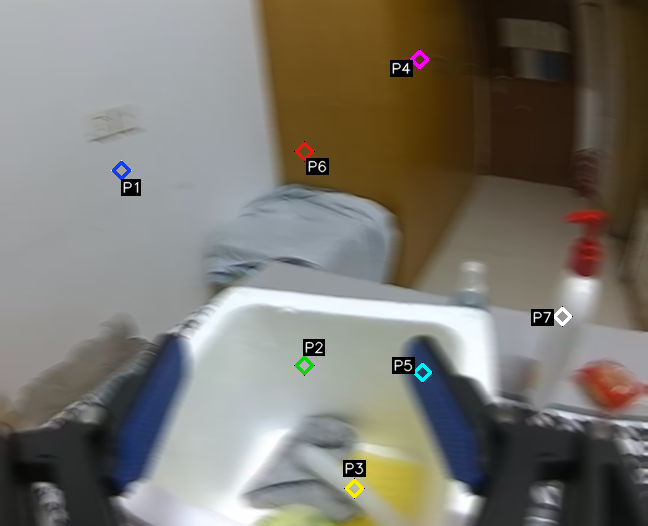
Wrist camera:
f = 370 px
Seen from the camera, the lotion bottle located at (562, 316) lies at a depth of 25.8 centimetres.
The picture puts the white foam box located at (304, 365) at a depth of 25.4 centimetres.
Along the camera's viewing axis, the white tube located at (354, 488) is 21.7 centimetres out.
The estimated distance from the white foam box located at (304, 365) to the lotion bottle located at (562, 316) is 21.8 centimetres.
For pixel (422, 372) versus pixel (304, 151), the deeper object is pixel (304, 151).
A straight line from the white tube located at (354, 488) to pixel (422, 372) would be 17.1 centimetres long.
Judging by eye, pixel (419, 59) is 141.4 centimetres from the camera.
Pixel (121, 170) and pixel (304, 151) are 80.2 centimetres apart.
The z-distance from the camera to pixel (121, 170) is 98.8 centimetres.
